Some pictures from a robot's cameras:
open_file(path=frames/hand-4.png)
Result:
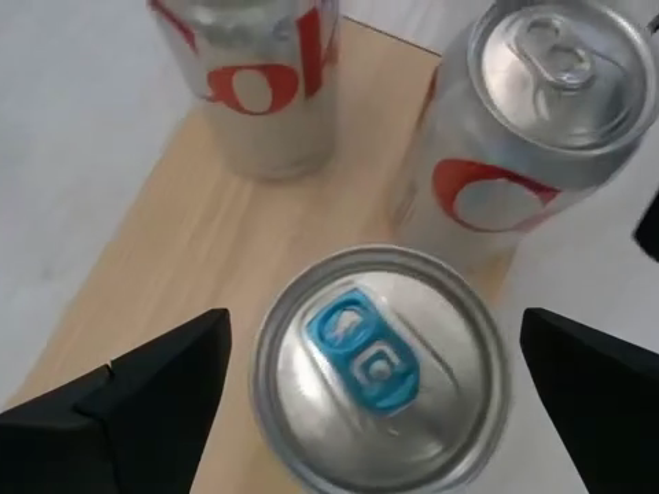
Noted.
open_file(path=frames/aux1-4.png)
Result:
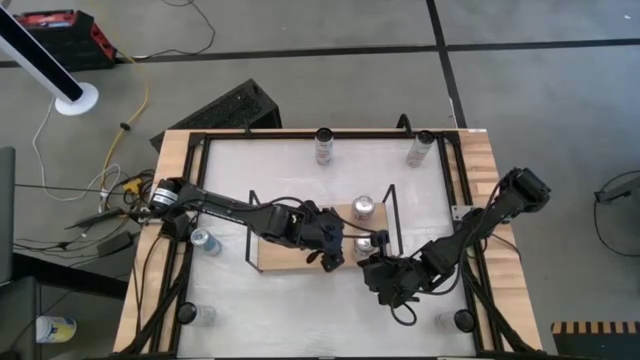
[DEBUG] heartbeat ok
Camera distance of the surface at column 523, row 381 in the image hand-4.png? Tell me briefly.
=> Close to 11.2 inches.
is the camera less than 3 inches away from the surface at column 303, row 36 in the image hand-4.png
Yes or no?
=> No
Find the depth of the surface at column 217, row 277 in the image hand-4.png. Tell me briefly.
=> Around 9.5 inches.
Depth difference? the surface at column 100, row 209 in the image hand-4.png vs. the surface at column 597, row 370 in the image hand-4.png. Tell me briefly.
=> Looks like 8.6 inches.
